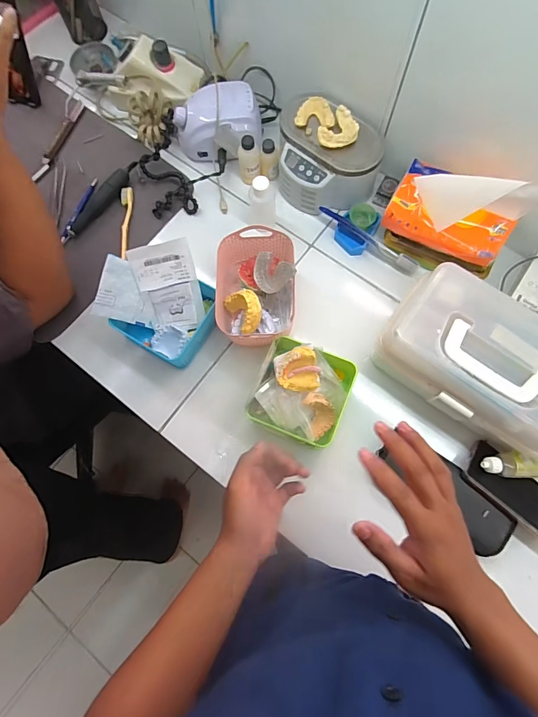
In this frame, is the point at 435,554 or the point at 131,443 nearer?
the point at 435,554

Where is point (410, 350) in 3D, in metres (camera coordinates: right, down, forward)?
(0.187, -0.011, 0.505)

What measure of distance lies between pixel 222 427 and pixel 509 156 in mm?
630

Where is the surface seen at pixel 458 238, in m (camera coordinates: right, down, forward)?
(0.276, -0.175, 0.558)

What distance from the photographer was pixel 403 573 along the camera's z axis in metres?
0.327

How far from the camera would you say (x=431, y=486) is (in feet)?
1.130

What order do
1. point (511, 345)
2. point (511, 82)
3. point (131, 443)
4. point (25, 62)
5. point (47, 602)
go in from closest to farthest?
point (511, 345) < point (511, 82) < point (25, 62) < point (47, 602) < point (131, 443)

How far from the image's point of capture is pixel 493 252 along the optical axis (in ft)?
1.767

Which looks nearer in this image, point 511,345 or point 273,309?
point 511,345

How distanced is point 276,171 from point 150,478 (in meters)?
1.333

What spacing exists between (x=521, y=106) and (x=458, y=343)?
15.49 inches

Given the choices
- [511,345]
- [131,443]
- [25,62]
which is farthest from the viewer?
[131,443]

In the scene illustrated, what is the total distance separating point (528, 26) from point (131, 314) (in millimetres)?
691

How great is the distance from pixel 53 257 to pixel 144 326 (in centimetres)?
16.0

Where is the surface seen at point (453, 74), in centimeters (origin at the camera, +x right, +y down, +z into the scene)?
(28.9, -44.5, 60.0)

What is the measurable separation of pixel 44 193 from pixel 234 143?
13.97 inches

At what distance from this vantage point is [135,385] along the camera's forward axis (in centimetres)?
61.8

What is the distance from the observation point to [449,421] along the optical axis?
57.4cm

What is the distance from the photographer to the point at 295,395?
55.7 cm

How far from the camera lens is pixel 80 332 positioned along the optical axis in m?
0.639

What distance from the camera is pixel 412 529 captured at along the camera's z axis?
33.2cm

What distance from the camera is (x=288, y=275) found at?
568 millimetres

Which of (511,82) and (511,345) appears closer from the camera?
(511,345)
